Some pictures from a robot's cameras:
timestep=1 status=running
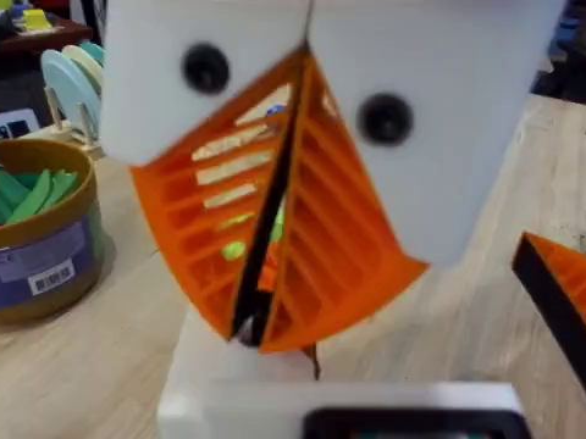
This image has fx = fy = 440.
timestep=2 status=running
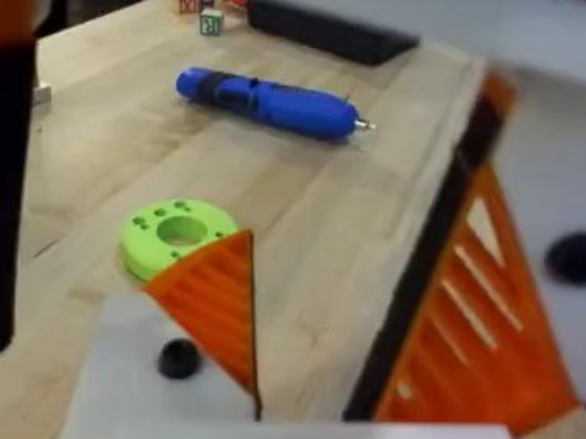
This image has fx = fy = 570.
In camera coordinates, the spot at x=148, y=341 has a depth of 117 millimetres.
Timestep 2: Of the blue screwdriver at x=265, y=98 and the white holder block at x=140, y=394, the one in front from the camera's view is the white holder block.
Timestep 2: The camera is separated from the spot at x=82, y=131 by 562 millimetres.
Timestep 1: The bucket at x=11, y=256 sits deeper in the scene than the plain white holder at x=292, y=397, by 210 millimetres.
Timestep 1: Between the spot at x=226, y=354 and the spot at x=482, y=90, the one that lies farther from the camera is the spot at x=226, y=354.
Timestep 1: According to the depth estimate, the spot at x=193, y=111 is 115 millimetres from the camera.
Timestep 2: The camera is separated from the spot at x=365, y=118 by 657 millimetres.
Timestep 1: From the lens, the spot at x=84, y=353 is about 337 millimetres away.
